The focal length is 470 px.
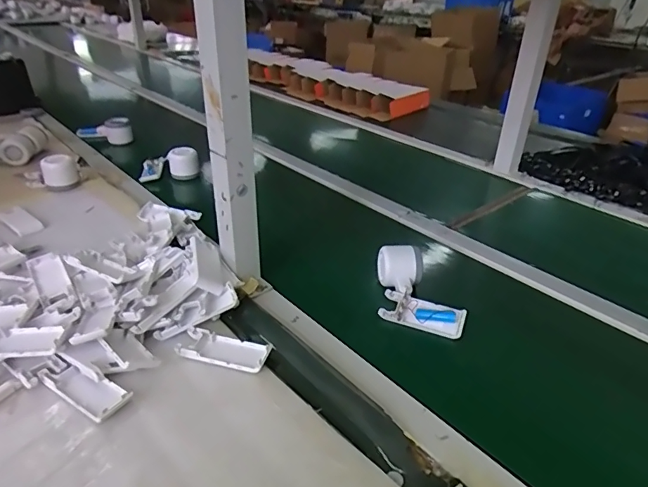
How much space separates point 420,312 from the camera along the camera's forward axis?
59.4cm

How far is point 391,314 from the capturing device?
603mm

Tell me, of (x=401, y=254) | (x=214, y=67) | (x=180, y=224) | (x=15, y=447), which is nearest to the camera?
(x=15, y=447)

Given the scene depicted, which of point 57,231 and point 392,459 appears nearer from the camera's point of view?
point 392,459

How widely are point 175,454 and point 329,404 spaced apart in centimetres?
15.5

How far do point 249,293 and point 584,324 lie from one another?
0.52 metres

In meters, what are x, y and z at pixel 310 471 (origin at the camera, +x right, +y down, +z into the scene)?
(-0.012, 0.202, 0.415)

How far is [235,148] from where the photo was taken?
0.56m

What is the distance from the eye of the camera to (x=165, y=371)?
1.675ft

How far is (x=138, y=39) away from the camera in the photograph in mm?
2315

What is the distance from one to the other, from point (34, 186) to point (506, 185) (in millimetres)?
973

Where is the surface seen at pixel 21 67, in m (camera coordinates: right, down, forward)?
(-0.778, -0.451, 1.199)

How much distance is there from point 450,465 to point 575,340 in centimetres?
42.7

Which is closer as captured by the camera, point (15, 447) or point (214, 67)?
point (15, 447)

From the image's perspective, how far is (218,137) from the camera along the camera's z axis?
1.825ft

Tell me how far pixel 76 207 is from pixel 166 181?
204 mm

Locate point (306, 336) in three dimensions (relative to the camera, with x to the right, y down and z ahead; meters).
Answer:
(-0.023, 0.116, 0.586)

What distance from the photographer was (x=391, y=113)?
1.38 metres

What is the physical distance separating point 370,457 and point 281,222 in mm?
716

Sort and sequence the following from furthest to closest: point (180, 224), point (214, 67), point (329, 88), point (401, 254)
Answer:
point (329, 88)
point (180, 224)
point (401, 254)
point (214, 67)

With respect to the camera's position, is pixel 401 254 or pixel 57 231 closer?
pixel 401 254

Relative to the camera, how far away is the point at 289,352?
1.785 feet

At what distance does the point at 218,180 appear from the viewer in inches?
22.75
